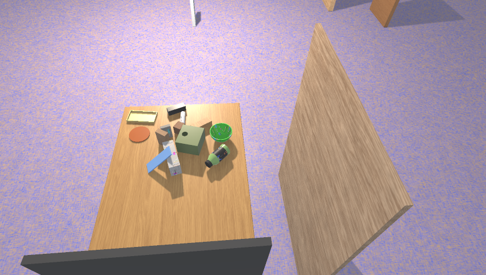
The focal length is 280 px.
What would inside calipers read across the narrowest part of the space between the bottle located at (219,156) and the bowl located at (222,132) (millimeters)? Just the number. 15
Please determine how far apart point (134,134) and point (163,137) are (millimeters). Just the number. 169
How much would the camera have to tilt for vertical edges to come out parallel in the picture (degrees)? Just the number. 50
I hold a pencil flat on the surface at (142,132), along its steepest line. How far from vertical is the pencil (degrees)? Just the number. 90
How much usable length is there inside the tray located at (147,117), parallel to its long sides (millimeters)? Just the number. 119
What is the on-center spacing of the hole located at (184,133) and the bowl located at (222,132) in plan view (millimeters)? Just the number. 149
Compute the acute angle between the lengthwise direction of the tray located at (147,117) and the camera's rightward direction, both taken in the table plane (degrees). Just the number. 3
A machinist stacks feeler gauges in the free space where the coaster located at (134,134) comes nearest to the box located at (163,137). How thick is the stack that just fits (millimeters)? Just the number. 60
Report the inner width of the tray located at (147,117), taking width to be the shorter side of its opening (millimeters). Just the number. 59
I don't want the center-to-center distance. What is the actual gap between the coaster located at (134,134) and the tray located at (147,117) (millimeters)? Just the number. 25
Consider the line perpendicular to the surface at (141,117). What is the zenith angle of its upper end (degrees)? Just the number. 0
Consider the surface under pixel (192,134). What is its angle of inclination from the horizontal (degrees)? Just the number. 0
